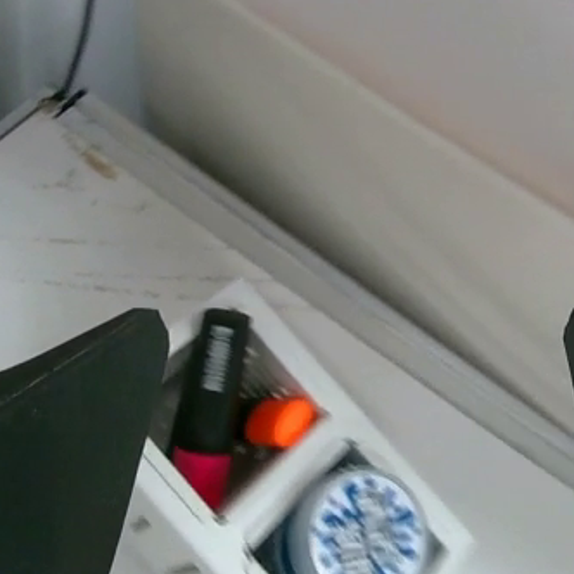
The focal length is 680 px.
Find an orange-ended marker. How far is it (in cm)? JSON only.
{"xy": [279, 424], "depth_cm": 34.2}
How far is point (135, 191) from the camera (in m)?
0.496
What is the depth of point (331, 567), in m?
0.302
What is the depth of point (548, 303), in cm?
47.2
